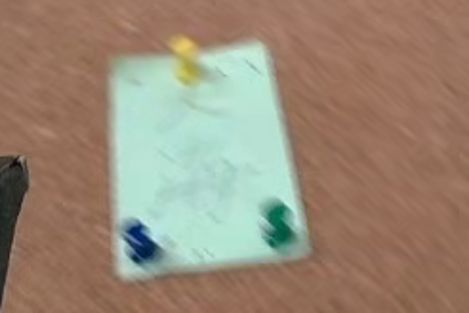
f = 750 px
[request] Where along the depth axis is the pale green note seen at x=201, y=153, counting from the camera in mm? Reply in plain English.
[reply] About 217mm from the camera.
[request] How much jaw opening does the pale green note seen at x=201, y=153 require in mm? Reply in plain English.
[reply] 51mm or so.
